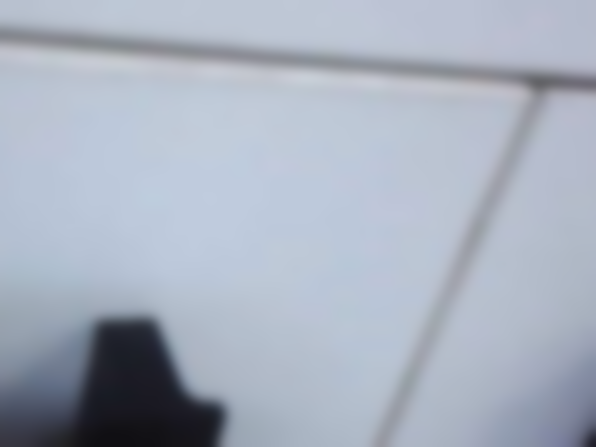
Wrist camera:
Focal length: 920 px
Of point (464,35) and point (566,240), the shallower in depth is point (464,35).
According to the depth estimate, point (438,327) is 5 inches from the camera.
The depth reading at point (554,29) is 4 inches.
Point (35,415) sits 4 inches from the camera.
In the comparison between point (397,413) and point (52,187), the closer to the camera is point (52,187).
